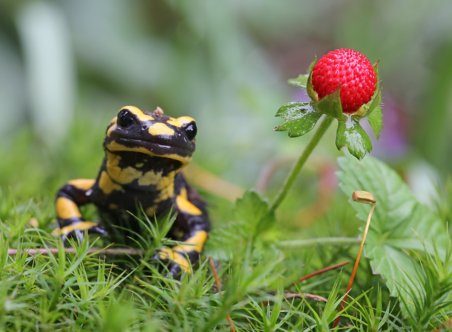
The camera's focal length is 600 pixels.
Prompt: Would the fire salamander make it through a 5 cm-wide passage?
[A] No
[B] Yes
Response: [B]

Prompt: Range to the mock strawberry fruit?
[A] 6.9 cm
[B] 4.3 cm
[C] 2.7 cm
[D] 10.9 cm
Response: [D]

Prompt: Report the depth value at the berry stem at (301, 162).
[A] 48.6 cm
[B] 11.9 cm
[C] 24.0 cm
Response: [B]

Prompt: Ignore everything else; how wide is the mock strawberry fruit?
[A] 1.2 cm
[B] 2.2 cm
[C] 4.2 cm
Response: [A]

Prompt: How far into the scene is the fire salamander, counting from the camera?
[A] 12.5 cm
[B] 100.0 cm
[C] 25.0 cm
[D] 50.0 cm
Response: [A]

